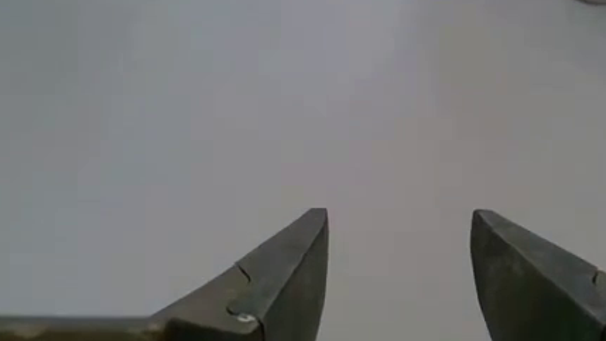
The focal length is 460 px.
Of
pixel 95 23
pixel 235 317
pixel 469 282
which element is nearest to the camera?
pixel 235 317

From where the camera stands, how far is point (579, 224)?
0.760ft

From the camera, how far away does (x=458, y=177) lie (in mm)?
247

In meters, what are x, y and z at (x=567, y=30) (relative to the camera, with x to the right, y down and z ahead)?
(0.182, -0.096, 0.292)

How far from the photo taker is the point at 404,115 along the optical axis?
0.266 meters

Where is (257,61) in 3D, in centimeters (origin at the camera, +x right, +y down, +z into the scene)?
(-2.8, -6.8, 28.8)

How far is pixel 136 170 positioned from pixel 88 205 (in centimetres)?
2.9

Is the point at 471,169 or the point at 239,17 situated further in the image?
the point at 239,17

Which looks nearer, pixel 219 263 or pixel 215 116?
pixel 219 263

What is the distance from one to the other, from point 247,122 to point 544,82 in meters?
0.187

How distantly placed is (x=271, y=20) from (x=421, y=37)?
100 millimetres

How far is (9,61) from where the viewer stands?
294mm

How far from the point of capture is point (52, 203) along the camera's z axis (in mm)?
251

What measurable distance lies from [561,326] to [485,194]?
7.38 inches

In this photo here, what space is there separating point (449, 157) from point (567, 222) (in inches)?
2.80

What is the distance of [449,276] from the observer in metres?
0.224

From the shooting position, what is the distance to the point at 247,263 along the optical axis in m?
0.078

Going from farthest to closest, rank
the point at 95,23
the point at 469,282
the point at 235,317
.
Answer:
the point at 95,23
the point at 469,282
the point at 235,317

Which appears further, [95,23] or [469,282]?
[95,23]

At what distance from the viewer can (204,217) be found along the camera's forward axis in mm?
244

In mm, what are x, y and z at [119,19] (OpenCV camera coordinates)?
(-119, -99, 307)

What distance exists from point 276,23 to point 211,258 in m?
0.158

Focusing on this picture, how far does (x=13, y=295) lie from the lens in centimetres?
23.1
